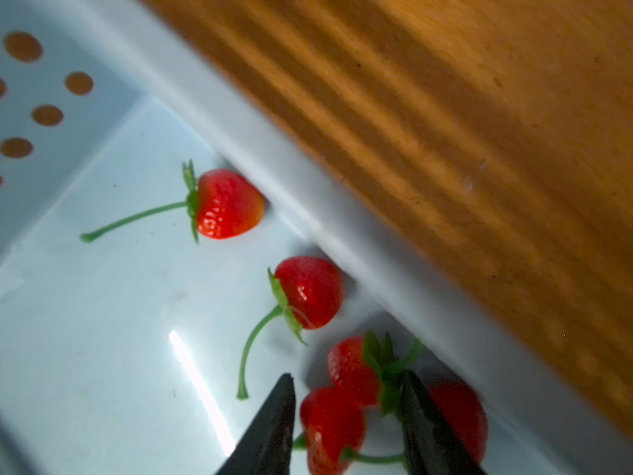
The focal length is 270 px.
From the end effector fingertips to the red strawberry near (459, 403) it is 1.6 in.
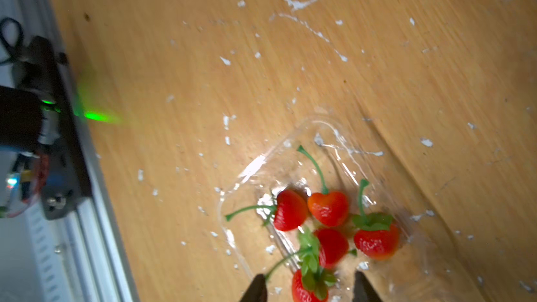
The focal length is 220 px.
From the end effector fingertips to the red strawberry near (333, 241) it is 2.1 in.
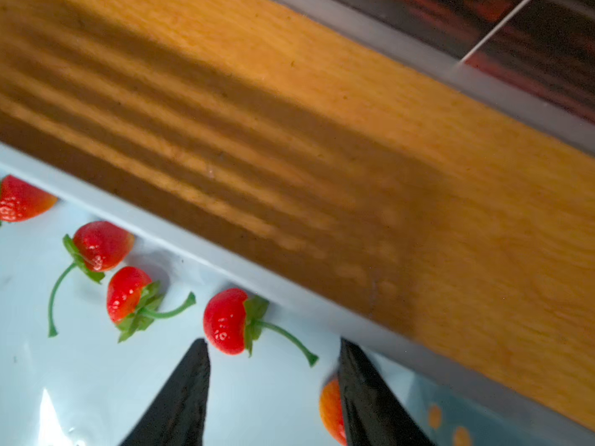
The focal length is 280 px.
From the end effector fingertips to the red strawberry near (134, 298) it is 3.1 in.
